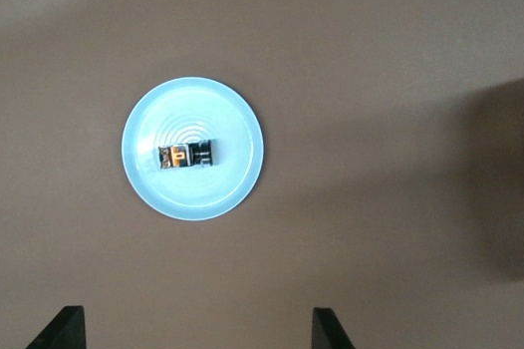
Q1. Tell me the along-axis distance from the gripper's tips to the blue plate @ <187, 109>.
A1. 355 mm

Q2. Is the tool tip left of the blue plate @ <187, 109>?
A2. Nope

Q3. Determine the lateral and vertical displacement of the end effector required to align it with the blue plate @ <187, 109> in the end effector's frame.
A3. Left: 37 mm, then up: 128 mm

